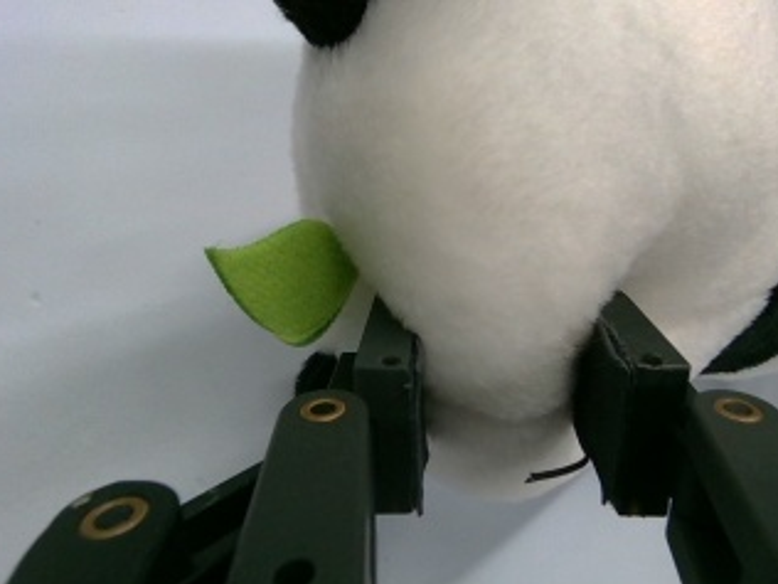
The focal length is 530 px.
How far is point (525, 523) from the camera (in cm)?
16.8
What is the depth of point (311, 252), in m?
0.092
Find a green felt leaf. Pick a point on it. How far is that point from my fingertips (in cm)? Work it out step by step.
Where the fingertips would meet: pixel (499, 326), depth ≈ 11.2 cm
Green felt leaf: pixel (286, 279), depth ≈ 9.0 cm
Forward = object depth − fingertip depth = 9.0 − 11.2 = -2.2 cm
Right of the fingertips ≈ -3.8 cm
Down from the fingertips ≈ -0.9 cm
Straight-line distance = √(forward² + right² + down²) = √((-2.2)² + (-3.8)² + (-0.9)²) = 4.5 cm
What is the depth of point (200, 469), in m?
0.129
